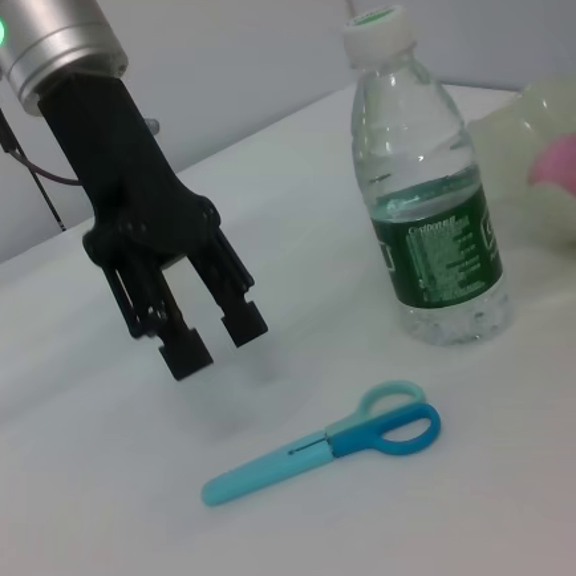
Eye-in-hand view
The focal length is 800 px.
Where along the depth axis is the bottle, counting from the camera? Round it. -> 39 centimetres.
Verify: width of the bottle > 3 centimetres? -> Yes.
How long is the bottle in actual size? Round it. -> 18 centimetres.
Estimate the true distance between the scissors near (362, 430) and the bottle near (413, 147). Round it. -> 14 centimetres.
